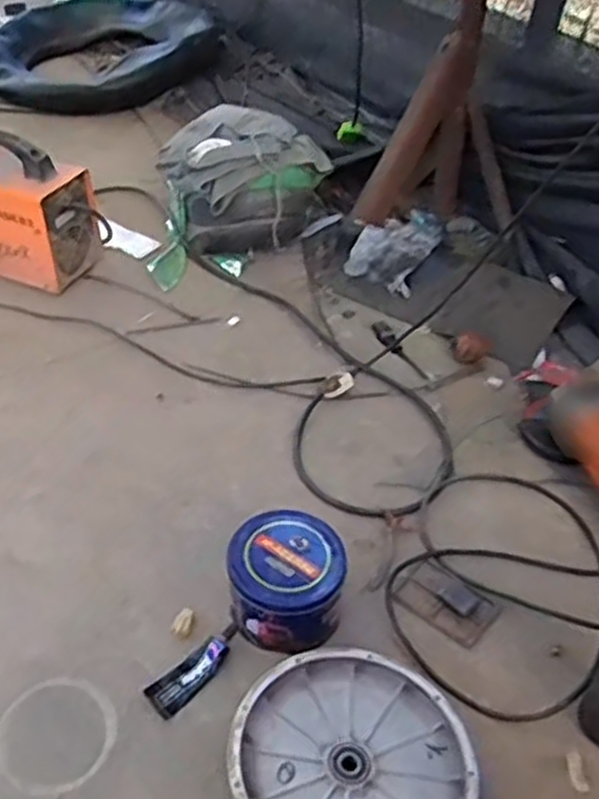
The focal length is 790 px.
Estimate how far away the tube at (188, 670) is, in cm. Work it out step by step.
Edge pixels: (146, 698), (236, 628)
Actual span ≈ 12.2 cm
Apparent span = √((236 − 146)² + (698 − 628)²) = 114 px
Distance = focal length × actual span ÷ apparent span = 790 × 12.2 ÷ 114 = 84.5 cm
